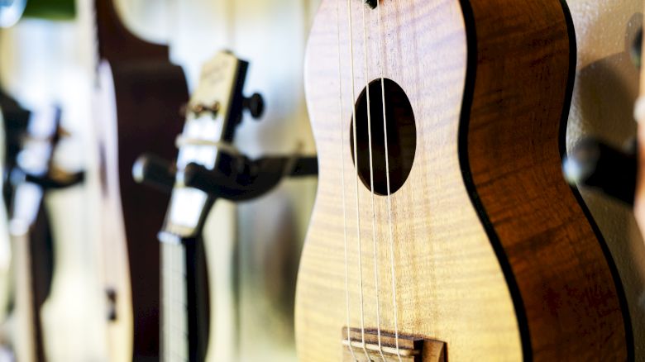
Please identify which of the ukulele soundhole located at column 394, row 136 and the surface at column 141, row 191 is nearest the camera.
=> ukulele soundhole located at column 394, row 136
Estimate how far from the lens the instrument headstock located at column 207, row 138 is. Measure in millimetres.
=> 679
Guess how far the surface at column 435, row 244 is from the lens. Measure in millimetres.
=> 507
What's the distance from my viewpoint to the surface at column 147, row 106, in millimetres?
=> 767
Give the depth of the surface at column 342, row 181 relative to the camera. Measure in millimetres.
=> 557
